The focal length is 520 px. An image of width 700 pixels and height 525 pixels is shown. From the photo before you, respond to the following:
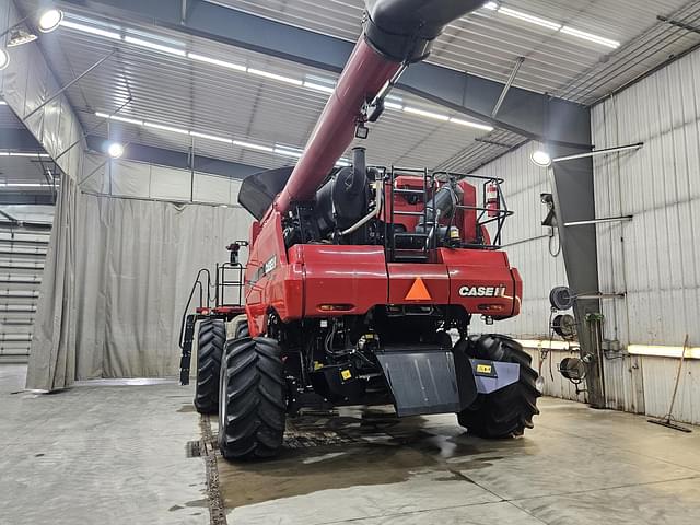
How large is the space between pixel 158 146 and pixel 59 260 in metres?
4.44

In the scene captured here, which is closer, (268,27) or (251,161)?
(268,27)

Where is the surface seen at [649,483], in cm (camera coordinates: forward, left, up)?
(388, -224, -166)

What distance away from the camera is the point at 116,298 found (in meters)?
12.0

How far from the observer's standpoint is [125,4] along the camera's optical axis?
664 centimetres

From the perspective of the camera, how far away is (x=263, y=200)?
22.0ft

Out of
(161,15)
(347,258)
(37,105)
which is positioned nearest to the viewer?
(347,258)

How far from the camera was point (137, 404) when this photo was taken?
8.34 metres

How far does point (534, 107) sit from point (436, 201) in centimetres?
426

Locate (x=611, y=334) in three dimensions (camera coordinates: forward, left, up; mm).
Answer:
(8023, -4060, -1110)

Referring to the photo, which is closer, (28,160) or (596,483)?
(596,483)

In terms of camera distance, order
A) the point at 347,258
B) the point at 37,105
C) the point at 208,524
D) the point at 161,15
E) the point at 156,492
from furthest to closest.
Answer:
the point at 37,105
the point at 161,15
the point at 347,258
the point at 156,492
the point at 208,524

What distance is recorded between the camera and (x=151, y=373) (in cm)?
1198

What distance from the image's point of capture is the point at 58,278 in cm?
990

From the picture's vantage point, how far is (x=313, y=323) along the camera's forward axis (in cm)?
504

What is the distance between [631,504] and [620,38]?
19.6 feet

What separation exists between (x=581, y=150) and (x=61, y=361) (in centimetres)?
1017

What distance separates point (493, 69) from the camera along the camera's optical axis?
805 cm

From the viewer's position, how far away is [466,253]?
493 cm

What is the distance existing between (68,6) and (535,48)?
6674 millimetres

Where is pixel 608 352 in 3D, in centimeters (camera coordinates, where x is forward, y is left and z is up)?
(795, -397, -139)

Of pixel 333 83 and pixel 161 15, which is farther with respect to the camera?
pixel 333 83

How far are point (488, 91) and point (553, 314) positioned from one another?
4.17m
